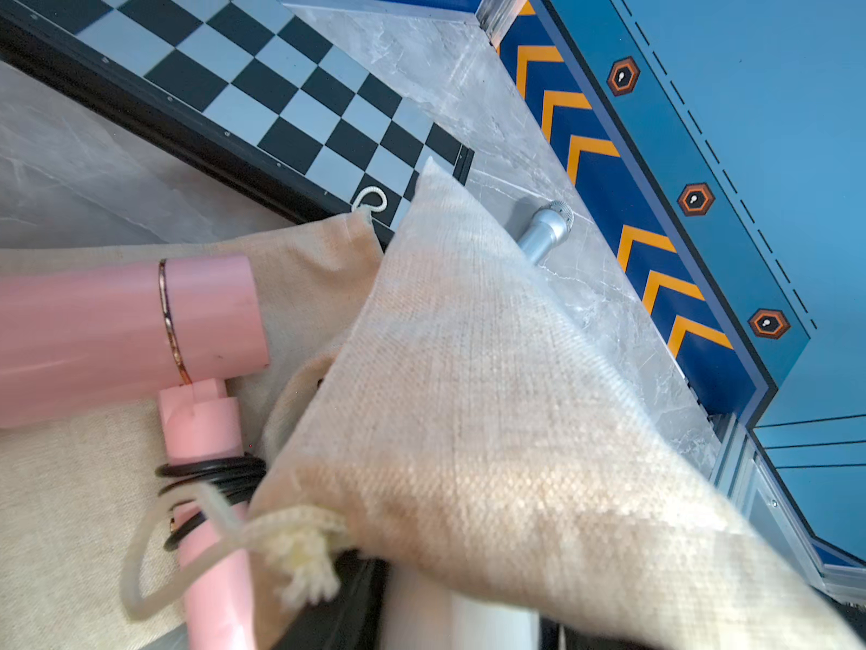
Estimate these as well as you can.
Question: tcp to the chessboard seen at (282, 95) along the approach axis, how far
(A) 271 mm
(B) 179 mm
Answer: A

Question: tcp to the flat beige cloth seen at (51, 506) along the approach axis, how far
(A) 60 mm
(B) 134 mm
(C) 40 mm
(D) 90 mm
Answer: A

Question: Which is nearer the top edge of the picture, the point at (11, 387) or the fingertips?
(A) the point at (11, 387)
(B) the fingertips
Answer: A

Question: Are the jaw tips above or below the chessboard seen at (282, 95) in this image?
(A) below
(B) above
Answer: A

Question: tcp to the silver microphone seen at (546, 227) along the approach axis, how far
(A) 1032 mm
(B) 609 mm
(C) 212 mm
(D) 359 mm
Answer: D

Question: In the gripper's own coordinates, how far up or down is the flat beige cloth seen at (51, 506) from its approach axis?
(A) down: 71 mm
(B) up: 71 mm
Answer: A

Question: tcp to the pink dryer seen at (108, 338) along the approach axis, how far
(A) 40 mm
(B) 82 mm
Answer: B

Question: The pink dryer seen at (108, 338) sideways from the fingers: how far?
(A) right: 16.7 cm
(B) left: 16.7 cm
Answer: B

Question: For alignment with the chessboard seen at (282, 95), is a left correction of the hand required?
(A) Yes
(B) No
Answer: A

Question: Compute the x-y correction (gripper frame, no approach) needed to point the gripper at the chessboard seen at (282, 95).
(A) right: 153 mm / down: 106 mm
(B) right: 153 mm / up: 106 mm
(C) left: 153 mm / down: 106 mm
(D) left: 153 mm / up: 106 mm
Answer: D

